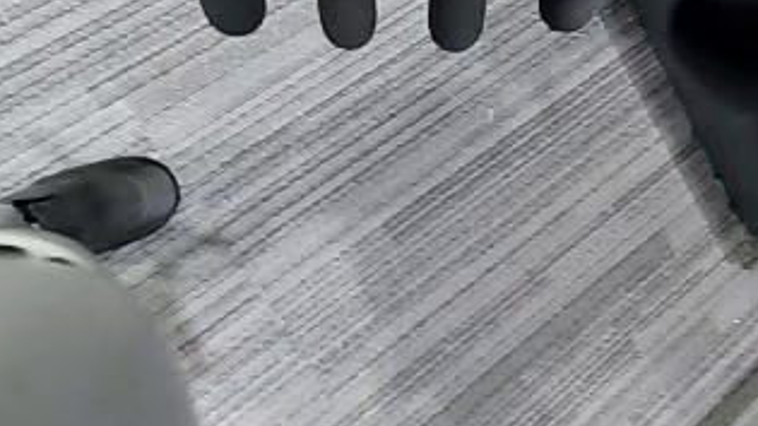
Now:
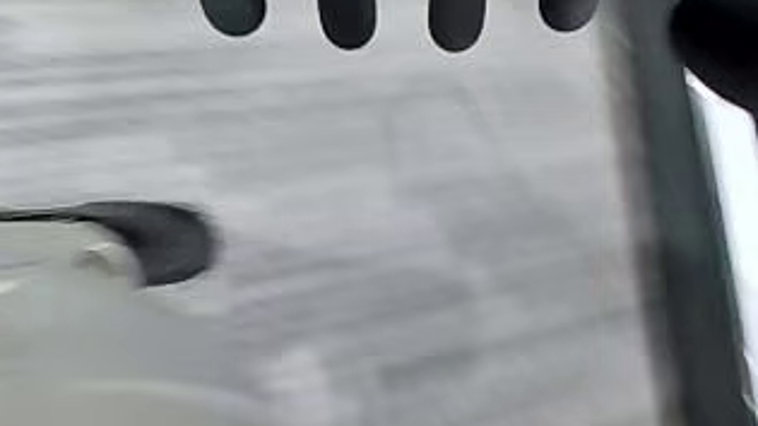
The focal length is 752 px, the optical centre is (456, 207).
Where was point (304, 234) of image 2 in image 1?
[259, 123]
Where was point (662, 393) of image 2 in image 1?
[681, 141]
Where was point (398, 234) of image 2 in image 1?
[354, 87]
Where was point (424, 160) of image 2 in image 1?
hidden
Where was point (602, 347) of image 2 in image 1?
[605, 120]
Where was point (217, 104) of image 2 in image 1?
[112, 26]
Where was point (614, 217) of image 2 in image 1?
out of view
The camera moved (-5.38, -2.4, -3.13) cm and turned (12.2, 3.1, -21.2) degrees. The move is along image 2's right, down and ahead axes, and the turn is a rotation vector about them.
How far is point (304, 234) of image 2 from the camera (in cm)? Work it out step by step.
Match in image 1: (259, 123)
Lens distortion: small
Corrected for the turn = (259, 123) rotated by (-12.2, -3.1, 21.2) degrees = (233, 207)
Shift in x = 233 - 304 = -71 px
Pixels from centre = 233 - 456 = -223 px
Depth = (focal length · move right - pixels from centre · move ahead) / shift = (752 · (-5.38) - (-223) · (-3.13)) / (-71) = (-4045.76 - 697.99) / (-71) = -4743.75 / (-71) = 66.8 cm
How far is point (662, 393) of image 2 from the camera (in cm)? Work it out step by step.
Match in image 1: (681, 141)
Lens distortion: small
Corrected for the turn = (681, 141) rotated by (-12.2, -3.1, 21.2) degrees = (620, 377)
Shift in x = 620 - 662 = -42 px
Pixels from centre = 620 - 456 = 164 px
Depth = (focal length · move right - pixels from centre · move ahead) / shift = (752 · (-5.38) - 164 · (-3.13)) / (-42) = (-4045.76 - (-513.32)) / (-42) = -3532.44 / (-42) = 84.1 cm
